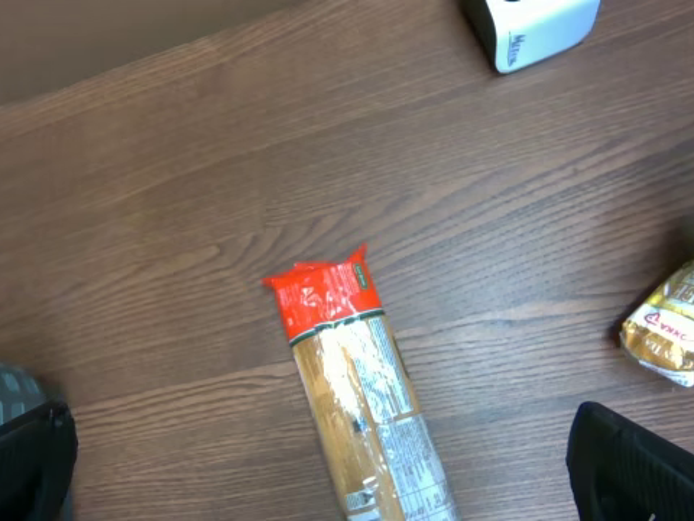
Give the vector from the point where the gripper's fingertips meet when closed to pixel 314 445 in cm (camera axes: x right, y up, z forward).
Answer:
(-2.0, -11.7, 28.9)

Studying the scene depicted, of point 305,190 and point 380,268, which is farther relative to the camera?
point 305,190

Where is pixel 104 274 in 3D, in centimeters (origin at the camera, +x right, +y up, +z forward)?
(-24.7, -1.4, 46.1)

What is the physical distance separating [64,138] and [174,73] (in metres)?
0.150

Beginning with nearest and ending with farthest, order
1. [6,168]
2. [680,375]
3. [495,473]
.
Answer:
[680,375]
[495,473]
[6,168]

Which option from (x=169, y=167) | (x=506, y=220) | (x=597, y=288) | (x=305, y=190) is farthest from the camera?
(x=169, y=167)

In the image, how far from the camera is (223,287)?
43.6 centimetres

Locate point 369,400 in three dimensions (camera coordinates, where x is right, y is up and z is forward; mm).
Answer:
(16, -103, 349)

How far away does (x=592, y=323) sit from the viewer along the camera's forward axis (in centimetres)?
37.7

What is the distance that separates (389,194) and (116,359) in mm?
302

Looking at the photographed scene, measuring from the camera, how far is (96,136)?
20.25 inches

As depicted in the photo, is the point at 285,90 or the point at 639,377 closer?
the point at 639,377

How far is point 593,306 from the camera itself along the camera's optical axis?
0.380 meters

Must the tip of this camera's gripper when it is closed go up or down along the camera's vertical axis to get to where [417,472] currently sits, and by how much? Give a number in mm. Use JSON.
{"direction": "down", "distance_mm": 115}

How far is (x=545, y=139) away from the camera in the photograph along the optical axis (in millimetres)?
426

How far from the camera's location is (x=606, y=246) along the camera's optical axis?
15.42 inches

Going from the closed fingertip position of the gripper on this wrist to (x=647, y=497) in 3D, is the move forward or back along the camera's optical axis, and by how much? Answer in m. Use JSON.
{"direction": "back", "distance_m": 0.025}

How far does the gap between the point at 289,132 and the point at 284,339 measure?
8.18 inches

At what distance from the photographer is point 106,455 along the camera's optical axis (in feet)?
1.343

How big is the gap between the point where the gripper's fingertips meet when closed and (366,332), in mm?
270

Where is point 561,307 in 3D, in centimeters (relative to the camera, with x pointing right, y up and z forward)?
(17.0, -3.7, 38.3)

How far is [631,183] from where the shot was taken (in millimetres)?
403

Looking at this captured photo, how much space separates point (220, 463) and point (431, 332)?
0.691 ft

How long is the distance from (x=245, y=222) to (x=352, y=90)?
17.1cm

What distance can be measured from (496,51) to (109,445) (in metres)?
0.495

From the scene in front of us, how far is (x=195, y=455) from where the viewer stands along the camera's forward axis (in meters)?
0.397

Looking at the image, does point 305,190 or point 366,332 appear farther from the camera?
point 305,190
